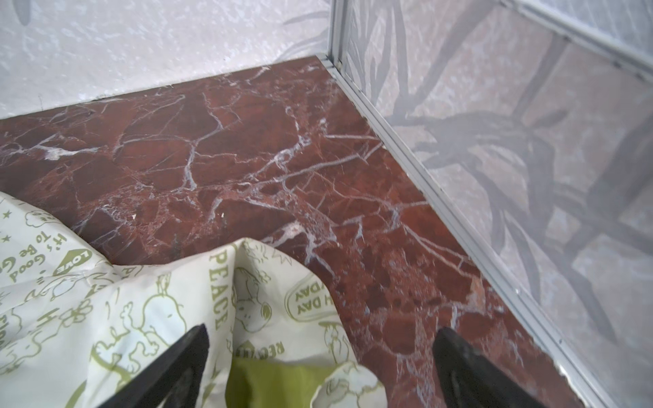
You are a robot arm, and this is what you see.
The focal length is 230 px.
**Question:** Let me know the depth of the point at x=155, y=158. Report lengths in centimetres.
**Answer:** Looks like 31.6 centimetres.

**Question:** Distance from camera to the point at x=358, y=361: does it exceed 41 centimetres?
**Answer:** No

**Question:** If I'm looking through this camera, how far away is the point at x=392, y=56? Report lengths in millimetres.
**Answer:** That's 381 millimetres.

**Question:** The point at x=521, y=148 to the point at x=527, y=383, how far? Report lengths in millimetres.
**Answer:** My estimate is 216 millimetres.

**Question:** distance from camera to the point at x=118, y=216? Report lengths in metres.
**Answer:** Looks like 0.270 metres.

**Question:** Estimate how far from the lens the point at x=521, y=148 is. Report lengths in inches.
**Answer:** Roughly 9.9 inches.

